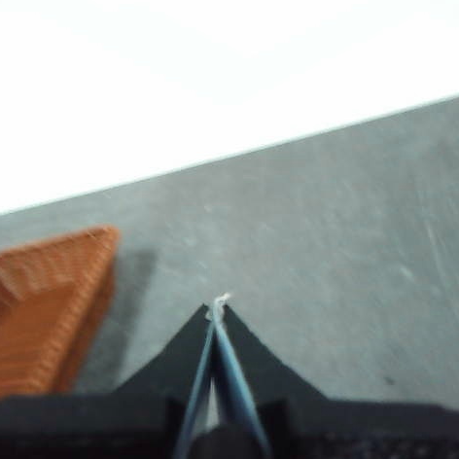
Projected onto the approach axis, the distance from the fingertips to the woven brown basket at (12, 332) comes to 303 mm.
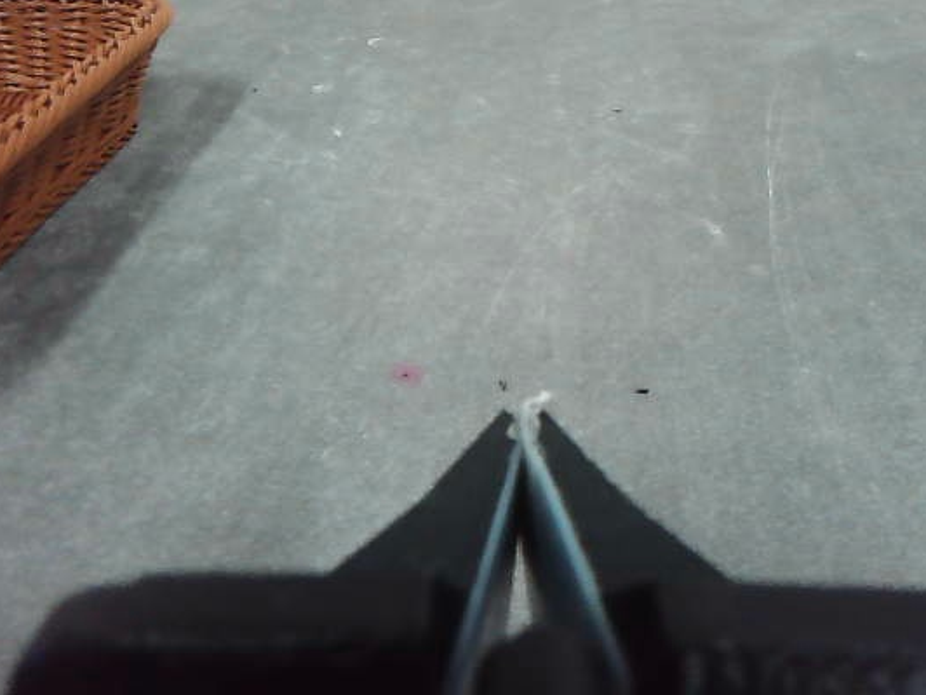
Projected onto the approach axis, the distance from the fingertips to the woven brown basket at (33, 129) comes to 195 mm.
